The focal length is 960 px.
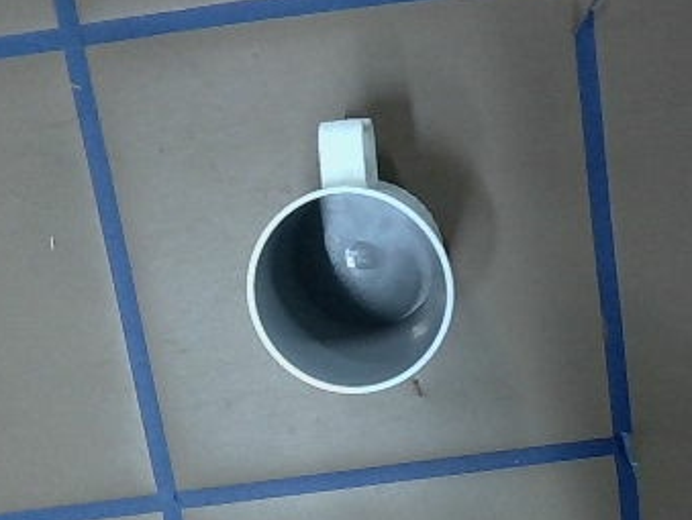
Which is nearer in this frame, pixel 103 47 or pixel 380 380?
pixel 380 380

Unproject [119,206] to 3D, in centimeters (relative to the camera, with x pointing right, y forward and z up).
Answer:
(-10.9, 48.1, 2.6)

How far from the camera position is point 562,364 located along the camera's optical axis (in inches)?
18.62

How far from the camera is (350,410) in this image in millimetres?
489

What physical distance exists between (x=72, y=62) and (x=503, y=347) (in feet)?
0.813

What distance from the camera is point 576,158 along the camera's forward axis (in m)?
0.453

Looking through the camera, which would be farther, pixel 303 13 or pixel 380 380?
pixel 303 13

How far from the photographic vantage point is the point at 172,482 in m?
0.506

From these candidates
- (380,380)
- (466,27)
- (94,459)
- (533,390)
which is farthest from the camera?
(94,459)

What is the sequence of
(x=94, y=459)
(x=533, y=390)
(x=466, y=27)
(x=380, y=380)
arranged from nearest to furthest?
(x=380, y=380), (x=466, y=27), (x=533, y=390), (x=94, y=459)

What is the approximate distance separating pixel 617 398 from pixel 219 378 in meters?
0.203

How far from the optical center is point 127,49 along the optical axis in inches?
18.32

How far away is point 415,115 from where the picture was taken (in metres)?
0.458

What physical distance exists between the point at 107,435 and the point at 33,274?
9.0cm

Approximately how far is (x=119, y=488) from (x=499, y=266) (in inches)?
9.04

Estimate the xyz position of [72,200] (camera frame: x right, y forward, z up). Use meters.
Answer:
(-0.132, 0.482, 0.028)

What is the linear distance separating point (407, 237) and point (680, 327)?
14.4 cm

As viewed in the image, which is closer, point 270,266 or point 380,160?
point 270,266

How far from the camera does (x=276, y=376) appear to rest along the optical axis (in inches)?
19.29

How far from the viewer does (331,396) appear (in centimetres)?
48.9

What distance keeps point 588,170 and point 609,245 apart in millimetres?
39

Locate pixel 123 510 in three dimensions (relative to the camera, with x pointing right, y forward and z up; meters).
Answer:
(-0.116, 0.512, -0.132)

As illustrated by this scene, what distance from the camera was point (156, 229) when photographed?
48.1cm
